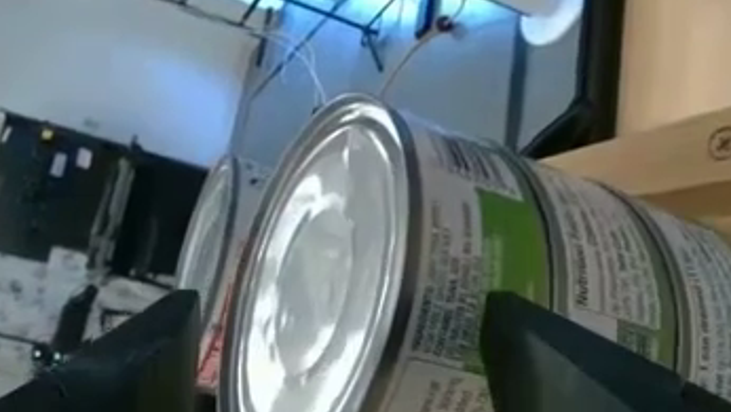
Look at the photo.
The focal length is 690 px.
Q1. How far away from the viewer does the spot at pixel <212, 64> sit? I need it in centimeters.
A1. I'd estimate 408.6 cm.

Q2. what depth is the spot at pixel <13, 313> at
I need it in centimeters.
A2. I'd say 328.5 cm.

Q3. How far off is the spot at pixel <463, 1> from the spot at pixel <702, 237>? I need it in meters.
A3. Somewhere around 2.430 m.

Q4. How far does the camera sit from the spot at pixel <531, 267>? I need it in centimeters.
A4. The depth is 12.2 cm.

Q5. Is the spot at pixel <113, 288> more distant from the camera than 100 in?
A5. yes

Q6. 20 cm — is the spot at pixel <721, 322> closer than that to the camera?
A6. yes

